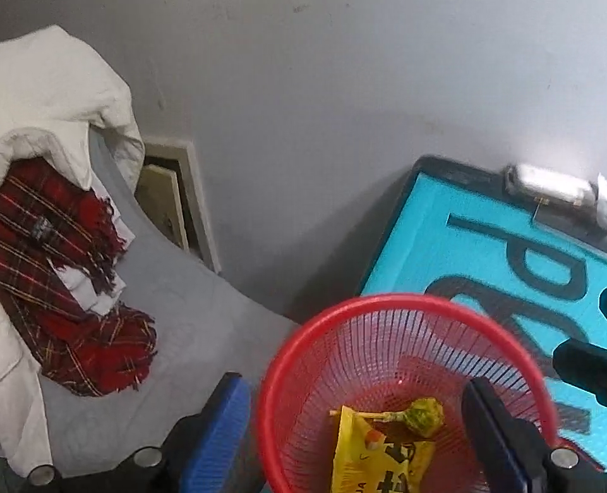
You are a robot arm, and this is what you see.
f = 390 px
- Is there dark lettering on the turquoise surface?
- Yes, there is dark lettering on the turquoise surface.
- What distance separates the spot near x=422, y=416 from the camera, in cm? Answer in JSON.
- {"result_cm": 22.3}
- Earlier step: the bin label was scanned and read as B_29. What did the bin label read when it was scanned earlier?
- The bin label read B_29.
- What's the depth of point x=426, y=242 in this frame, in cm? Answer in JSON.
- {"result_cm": 37.7}
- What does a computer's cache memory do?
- It keeps frequently used data close to the processor so it can be reached quickly.
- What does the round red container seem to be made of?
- It seems to be made of plastic.
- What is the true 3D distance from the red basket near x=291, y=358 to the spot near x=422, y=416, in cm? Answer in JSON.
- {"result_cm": 9.4}
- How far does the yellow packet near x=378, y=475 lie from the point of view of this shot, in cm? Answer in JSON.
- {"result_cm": 18.6}
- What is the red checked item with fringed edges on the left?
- It looks like a tartan scarf or similar fringed cloth.
